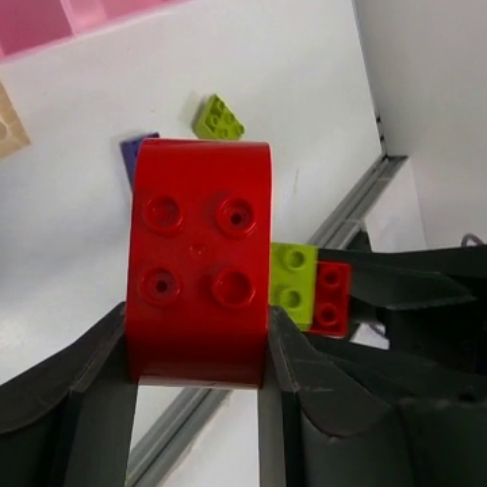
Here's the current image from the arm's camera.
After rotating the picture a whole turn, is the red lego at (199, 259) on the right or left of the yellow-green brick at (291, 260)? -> left
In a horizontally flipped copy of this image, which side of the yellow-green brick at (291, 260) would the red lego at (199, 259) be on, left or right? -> right
